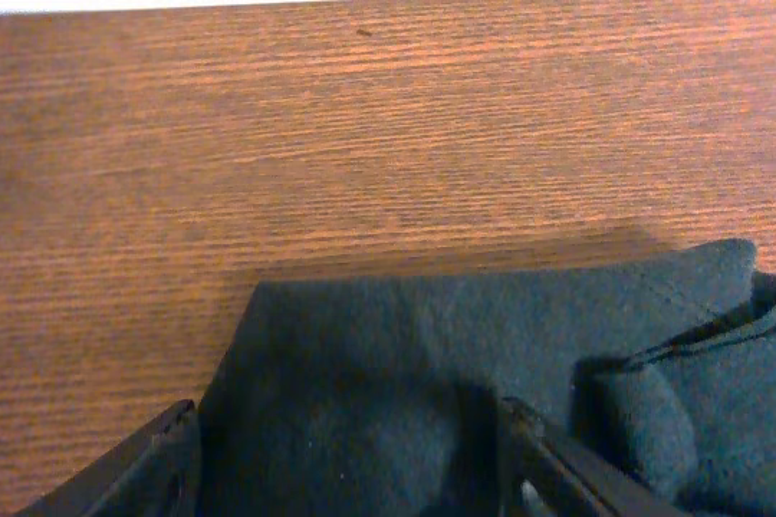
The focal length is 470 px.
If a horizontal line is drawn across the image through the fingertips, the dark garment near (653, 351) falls above it.
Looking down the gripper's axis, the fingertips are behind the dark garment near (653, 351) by 1.0 cm.
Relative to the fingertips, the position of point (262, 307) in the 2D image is higher.
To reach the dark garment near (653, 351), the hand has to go right.
